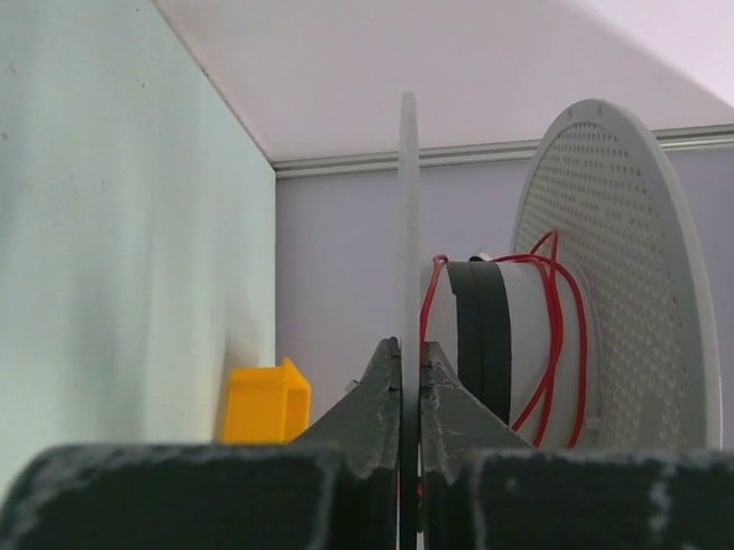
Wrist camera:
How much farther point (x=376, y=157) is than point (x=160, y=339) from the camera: forty-five centimetres.
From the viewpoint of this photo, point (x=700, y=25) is sixty-seven centimetres away.
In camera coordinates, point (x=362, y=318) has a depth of ninety-seven centimetres.
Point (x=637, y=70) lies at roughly seventy-seven centimetres from the camera.
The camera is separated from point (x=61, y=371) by forty-two centimetres.
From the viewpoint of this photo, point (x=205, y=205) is seventy centimetres away.
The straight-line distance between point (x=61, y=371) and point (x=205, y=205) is thirty-two centimetres.
